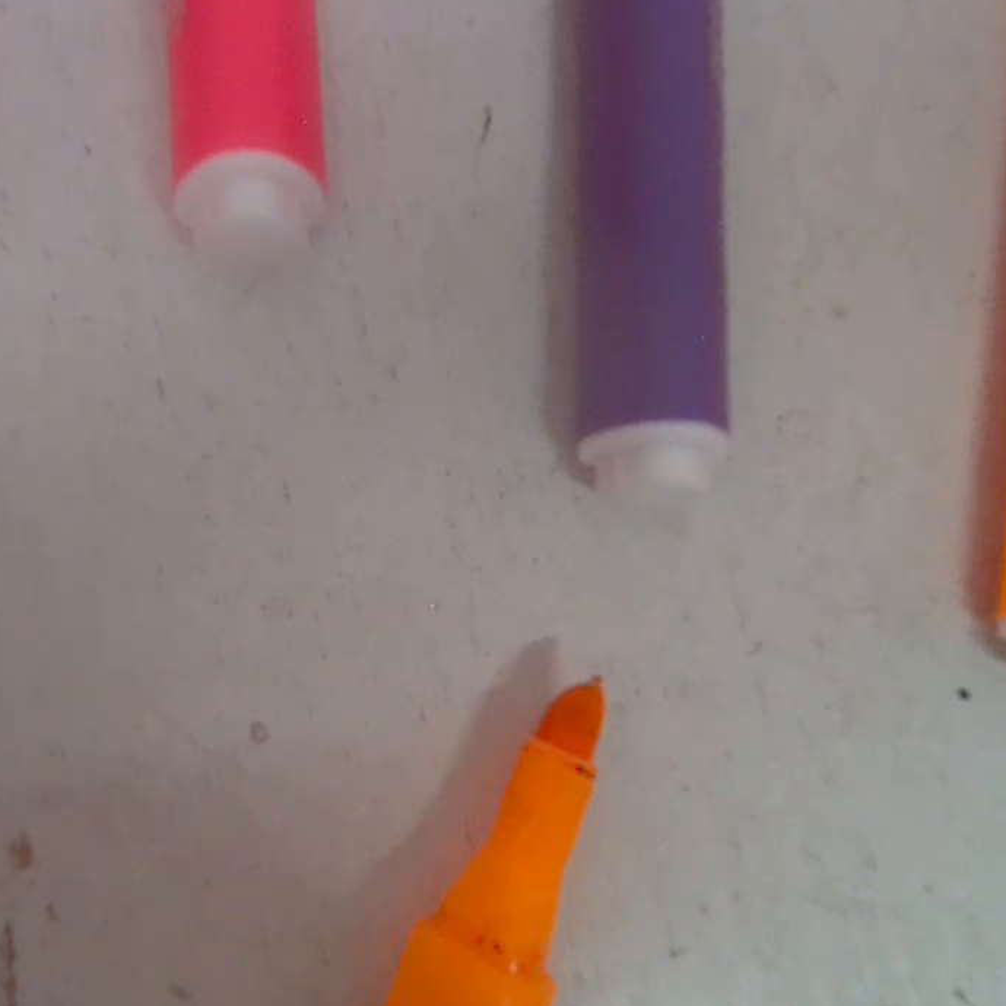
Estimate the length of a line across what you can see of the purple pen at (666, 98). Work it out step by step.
Real size: about 1.5 cm
Edges: (578, 101), (719, 97)
Size in the image = sqrt((719 - 578)^2 + (101 - 97)^2) = 141 px
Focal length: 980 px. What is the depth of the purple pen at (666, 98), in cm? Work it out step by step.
Distance from the camera = focal length * real size / size in the image = 980 * 1.5 / 141 = 10.4 cm
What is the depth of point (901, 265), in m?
0.12
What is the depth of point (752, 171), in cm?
11.4
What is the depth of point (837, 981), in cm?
10.5
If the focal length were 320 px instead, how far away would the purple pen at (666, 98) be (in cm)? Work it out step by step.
Distance from the camera = focal length * real size / size in the image = 320 * 1.5 / 141 = 3.4 cm
